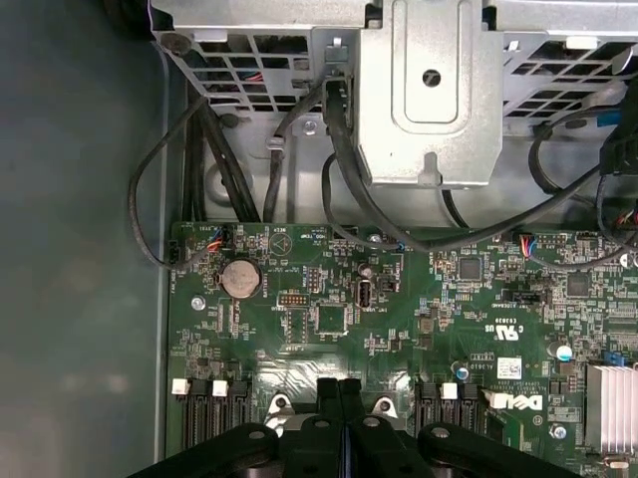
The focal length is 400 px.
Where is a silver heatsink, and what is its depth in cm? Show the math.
Location: (612, 385)
Opposite edges: (611, 366), (611, 452)
Span in pixels = 452 - 366 = 86 px
Actual span: about 4.4 cm
Depth = focal length * actual span / span in pixels = 400 * 4.4 / 86 = 20.5 cm
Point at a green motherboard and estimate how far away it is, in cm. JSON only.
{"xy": [289, 306], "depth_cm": 21.3}
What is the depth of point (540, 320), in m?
0.21
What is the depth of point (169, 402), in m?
0.21
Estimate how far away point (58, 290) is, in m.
0.13
